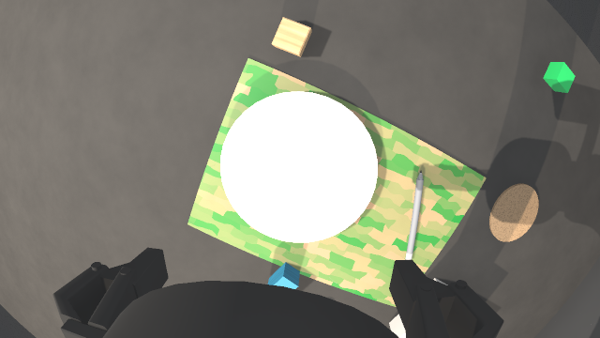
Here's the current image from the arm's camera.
The distance between the lens and the coaster at pixel (514, 212) is 33 cm.
From the lens, the block at pixel (285, 277) is about 34 cm away.
In this image, the depth of the pen at pixel (414, 216) is roughly 34 cm.
Between the cube at pixel (292, 37) and the plate at pixel (298, 167), the object deeper in the scene is the plate.
By my estimate, point (233, 225) is 36 cm from the camera.
Point (6, 207) sits deeper in the scene than point (243, 186), by 6 cm.
Point (577, 28) sits 87 cm from the camera.
